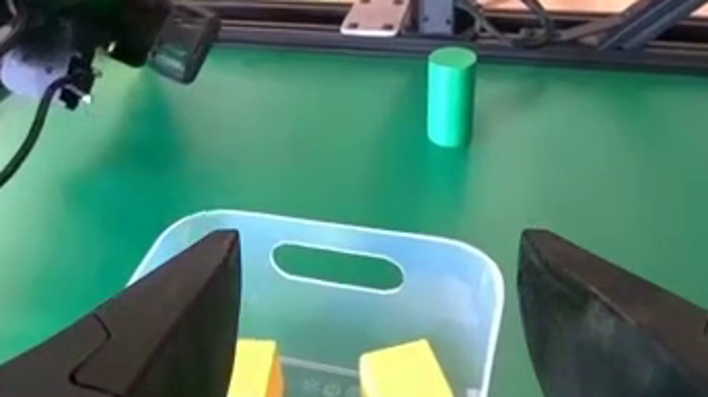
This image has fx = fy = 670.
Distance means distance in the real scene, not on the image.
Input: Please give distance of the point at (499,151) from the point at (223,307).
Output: ~37.5 cm
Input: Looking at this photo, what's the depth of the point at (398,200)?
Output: ~41.0 cm
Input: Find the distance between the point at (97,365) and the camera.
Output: ~6.3 cm
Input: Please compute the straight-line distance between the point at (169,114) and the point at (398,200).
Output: ~20.3 cm
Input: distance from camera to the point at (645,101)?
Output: ~48.5 cm
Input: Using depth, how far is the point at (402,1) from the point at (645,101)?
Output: ~22.9 cm
